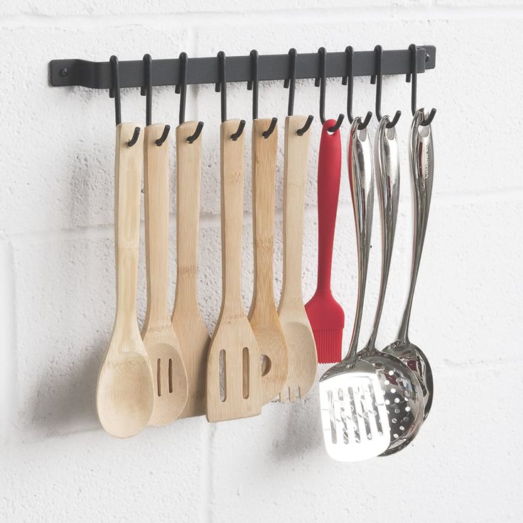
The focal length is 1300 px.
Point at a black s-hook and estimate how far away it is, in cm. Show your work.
Pixel: (148, 98)
Edge pixels: (143, 55), (159, 146)
Size in pixels = sqrt((159 - 143)^2 + (146 - 55)^2) = 92 px
Real size ≈ 8.7 cm
Distance = focal length * real size / size in pixels = 1300 * 8.7 / 92 = 122.9 cm
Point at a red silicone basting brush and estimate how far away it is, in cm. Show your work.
Pixel: (326, 222)
Edge pixels: (324, 361), (328, 120)
Size in pixels = sqrt((328 - 324)^2 + (361 - 120)^2) = 241 px
Real size ≈ 24.5 cm
Distance = focal length * real size / size in pixels = 1300 * 24.5 / 241 = 132.2 cm
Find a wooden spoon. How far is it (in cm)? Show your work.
Pixel: (126, 339)
Edge pixels: (123, 437), (128, 123)
Size in pixels = sqrt((128 - 123)^2 + (437 - 123)^2) = 314 px
Real size ≈ 29.8 cm
Distance = focal length * real size / size in pixels = 1300 * 29.8 / 314 = 123.4 cm
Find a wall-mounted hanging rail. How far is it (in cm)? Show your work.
Pixel: (237, 68)
Edge pixels: (50, 77), (433, 60)
Size in pixels = sqrt((433 - 50)^2 + (77 - 60)^2) = 383 px
Real size ≈ 37.2 cm
Distance = focal length * real size / size in pixels = 1300 * 37.2 / 383 = 126.3 cm
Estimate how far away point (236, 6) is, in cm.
128.4
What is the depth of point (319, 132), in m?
1.343
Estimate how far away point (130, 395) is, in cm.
125.4
